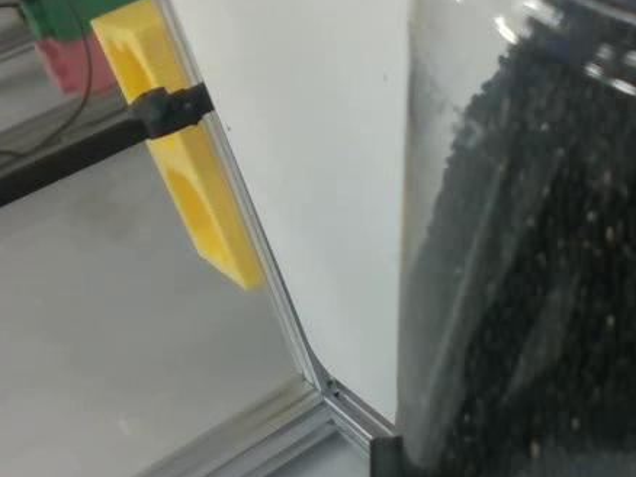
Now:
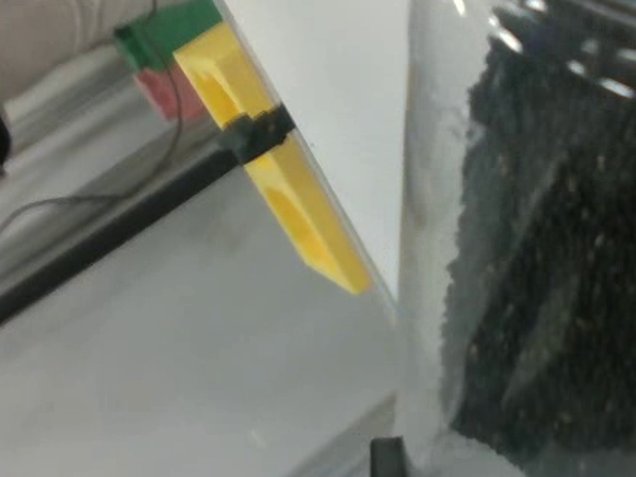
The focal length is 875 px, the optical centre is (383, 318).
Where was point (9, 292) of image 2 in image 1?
out of view
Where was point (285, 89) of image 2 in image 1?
[209, 68]
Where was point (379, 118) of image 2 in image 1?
[304, 107]
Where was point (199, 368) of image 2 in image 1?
[68, 349]
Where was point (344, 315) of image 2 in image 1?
[229, 312]
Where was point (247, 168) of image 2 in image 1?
[150, 146]
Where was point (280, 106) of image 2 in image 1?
[201, 86]
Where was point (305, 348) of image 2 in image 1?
[184, 340]
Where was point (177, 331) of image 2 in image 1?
[49, 308]
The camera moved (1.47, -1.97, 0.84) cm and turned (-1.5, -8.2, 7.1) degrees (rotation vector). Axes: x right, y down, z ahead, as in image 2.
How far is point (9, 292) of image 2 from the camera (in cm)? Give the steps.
In image 1: out of view, so can't triangulate
Estimated depth ≈ 67.8 cm
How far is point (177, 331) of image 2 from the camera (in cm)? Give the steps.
In image 1: (49, 308)
Lens distortion: small
With the camera's turn undone = (49, 308) rotated by (1.5, 8.2, -7.1) degrees = (185, 318)
Shift in y = 318 − 331 = -13 px
Pixels from centre = 318 − 318 = 0 px
Depth = (focal length × move down − pixels from centre × move ahead) ÷ shift = (875 × (-1.97) − 0 × 0.84) ÷ (-13) = (-1723.75 − 0) ÷ (-13) = -1723.75 ÷ (-13) = 132.6 cm
